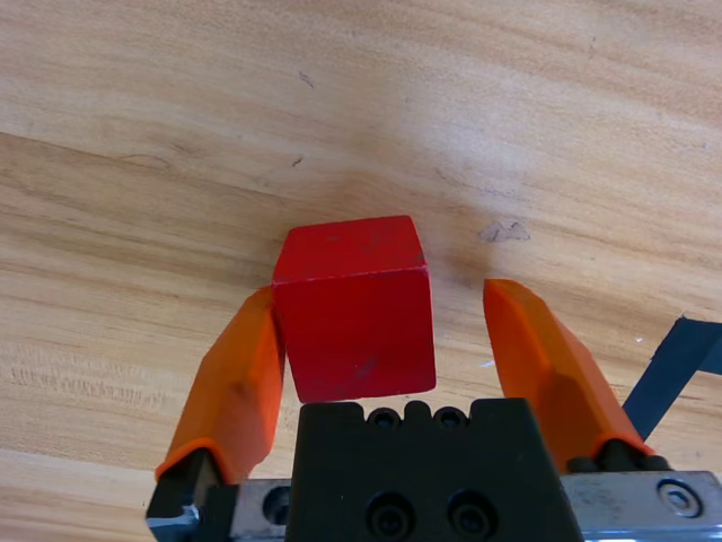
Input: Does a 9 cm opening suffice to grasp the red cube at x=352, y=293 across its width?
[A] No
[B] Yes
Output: B
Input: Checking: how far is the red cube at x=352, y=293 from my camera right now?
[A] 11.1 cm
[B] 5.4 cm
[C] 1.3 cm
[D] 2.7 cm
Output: A
